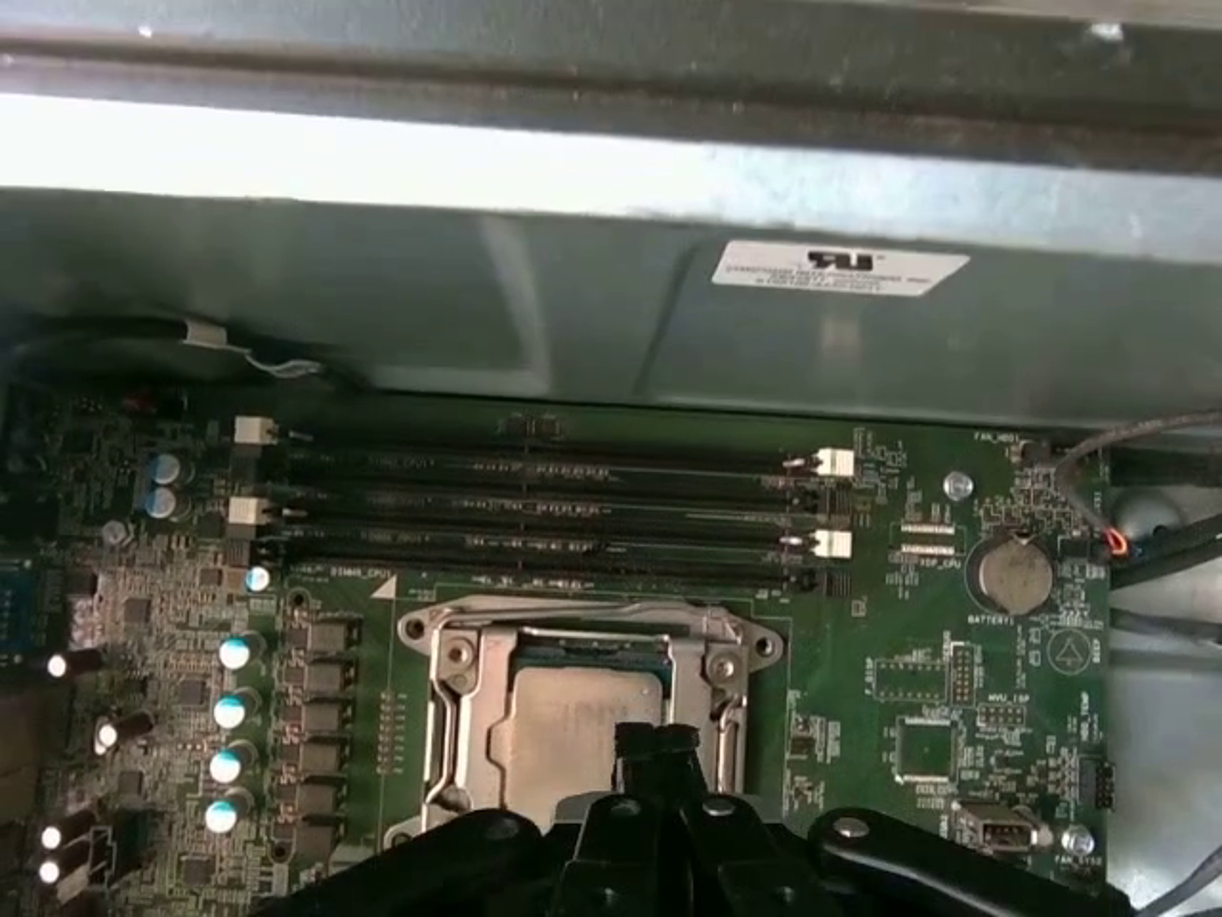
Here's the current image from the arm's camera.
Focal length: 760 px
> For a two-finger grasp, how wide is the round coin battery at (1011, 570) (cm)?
approximately 2 centimeters
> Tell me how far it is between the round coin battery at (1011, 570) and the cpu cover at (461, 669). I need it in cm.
approximately 15 centimeters
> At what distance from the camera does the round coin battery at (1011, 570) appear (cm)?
approximately 20 centimeters
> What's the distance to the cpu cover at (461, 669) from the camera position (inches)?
approximately 8 inches
